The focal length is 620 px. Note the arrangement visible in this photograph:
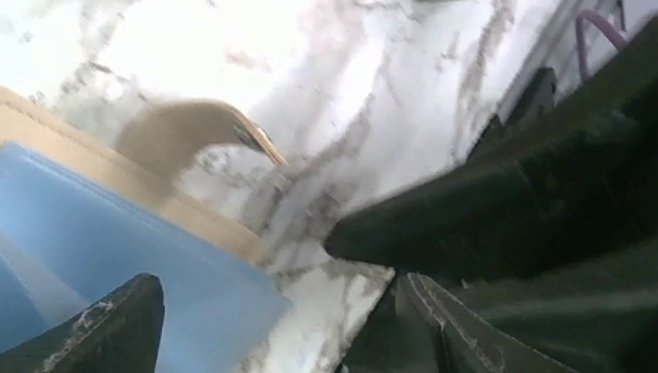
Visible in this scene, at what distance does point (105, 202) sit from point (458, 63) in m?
0.242

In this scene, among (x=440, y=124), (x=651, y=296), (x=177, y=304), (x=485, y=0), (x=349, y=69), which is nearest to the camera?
(x=651, y=296)

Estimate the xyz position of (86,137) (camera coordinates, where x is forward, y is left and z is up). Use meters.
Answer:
(0.163, 0.064, 0.013)

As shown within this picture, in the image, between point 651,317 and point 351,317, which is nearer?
point 651,317

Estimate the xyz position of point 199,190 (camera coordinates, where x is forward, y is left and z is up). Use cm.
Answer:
(19.7, 4.1, -0.1)

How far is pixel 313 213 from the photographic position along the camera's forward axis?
0.246 m

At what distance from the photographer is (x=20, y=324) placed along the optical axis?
14.0cm

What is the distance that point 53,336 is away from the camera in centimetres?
9.9

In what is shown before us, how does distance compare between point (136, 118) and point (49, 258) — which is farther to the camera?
point (136, 118)

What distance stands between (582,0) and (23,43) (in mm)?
496

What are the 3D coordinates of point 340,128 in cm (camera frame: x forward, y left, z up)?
(25.8, -0.4, 2.4)

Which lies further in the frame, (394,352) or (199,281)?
(199,281)

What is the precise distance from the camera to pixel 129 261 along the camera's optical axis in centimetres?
16.1

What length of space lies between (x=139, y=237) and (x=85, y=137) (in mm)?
30

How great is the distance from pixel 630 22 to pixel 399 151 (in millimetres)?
439

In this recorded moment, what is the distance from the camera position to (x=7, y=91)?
0.146 m

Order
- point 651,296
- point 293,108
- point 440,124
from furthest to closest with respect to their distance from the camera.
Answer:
point 440,124 > point 293,108 > point 651,296

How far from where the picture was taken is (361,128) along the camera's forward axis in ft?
0.892

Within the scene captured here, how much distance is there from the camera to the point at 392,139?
0.294 meters

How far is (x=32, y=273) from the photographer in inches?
5.61

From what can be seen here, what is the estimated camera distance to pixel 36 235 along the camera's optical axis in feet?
0.469

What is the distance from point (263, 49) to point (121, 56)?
60 millimetres

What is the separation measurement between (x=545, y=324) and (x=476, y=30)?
0.810 ft
